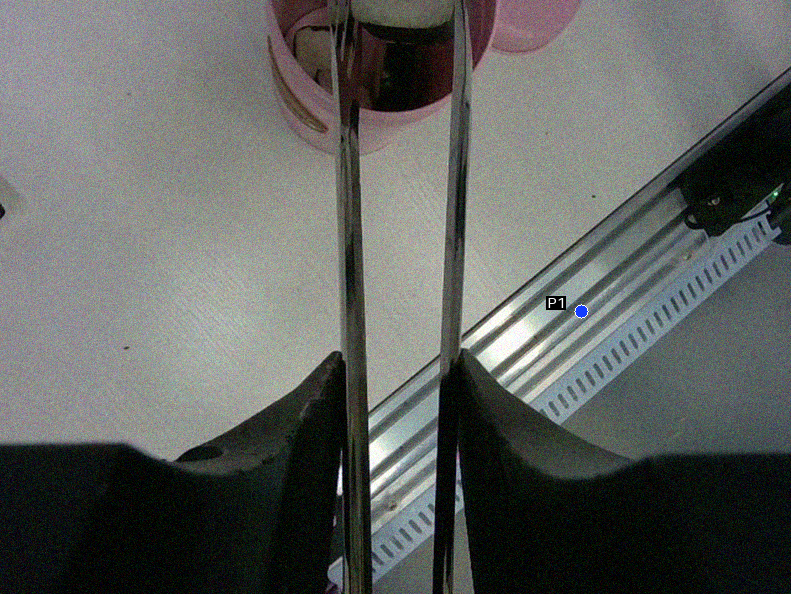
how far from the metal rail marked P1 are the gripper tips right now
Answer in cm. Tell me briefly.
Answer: 32.9cm away.
